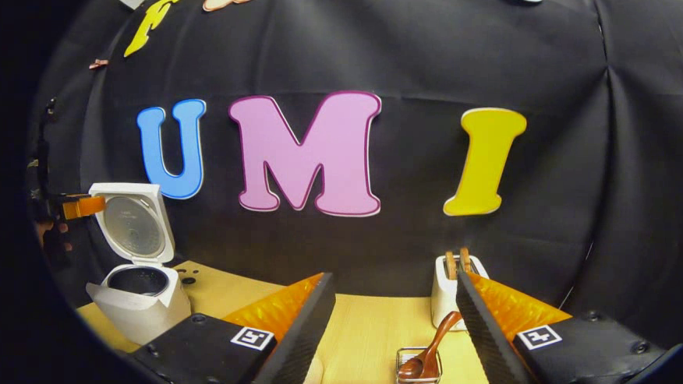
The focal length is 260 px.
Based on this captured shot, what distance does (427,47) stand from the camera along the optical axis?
17.63 inches

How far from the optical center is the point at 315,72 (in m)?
0.507

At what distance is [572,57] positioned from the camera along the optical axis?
0.349 meters

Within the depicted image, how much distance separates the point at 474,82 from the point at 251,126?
534mm

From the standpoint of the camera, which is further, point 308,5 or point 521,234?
point 521,234

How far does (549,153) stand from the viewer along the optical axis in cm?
45.5

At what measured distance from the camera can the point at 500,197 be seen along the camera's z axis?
1.778 ft

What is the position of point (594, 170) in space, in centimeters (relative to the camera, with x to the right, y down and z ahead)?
(67.9, -4.5, 41.6)

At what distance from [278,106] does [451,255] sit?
600mm

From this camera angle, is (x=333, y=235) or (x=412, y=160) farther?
(x=333, y=235)

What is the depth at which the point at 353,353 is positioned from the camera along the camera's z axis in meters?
0.475

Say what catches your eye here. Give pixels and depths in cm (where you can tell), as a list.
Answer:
- chopstick holder (419, 382)
- toaster (444, 290): 49.0 cm

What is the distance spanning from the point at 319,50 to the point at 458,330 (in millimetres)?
848

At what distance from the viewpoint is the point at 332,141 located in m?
0.546

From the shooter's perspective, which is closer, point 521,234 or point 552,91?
point 552,91

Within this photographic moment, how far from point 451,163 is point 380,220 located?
232 millimetres

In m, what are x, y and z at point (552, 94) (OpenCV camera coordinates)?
(0.507, -0.264, 0.404)

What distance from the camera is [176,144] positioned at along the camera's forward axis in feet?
1.895
